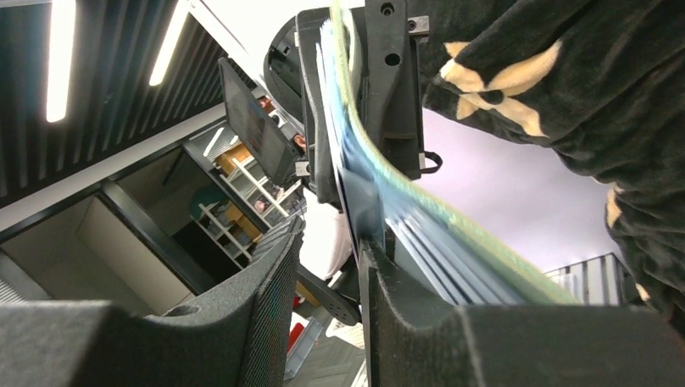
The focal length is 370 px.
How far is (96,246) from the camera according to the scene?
13.862ft

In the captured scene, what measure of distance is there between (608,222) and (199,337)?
0.56 metres

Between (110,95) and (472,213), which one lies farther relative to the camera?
(110,95)

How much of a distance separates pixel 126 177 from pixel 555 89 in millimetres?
4667

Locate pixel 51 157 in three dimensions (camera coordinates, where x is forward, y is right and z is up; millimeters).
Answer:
(3299, -2653, 332)

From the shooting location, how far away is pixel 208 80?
4359 mm

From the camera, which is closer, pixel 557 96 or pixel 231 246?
pixel 557 96

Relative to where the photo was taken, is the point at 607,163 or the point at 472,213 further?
the point at 472,213

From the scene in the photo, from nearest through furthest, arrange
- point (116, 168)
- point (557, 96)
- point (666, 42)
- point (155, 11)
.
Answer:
point (666, 42) → point (557, 96) → point (155, 11) → point (116, 168)

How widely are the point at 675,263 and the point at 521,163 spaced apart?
0.25 metres

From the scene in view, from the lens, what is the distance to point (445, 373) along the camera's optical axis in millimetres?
40

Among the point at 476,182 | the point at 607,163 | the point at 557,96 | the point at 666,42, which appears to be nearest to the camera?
the point at 666,42

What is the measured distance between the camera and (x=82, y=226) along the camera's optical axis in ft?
13.77

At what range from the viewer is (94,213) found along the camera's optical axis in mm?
4048

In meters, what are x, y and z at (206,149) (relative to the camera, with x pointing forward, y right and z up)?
(4.505, -1.680, 0.545)

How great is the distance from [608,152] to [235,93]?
22.24 inches

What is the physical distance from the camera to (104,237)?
13.544 feet

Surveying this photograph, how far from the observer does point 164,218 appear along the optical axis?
442.7 centimetres

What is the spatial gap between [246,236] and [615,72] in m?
4.61

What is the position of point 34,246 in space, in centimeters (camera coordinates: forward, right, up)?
(373.4, -318.1, -55.1)

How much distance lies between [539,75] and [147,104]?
4202 mm

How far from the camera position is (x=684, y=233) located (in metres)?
0.35

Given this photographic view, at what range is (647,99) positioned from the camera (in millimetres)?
306
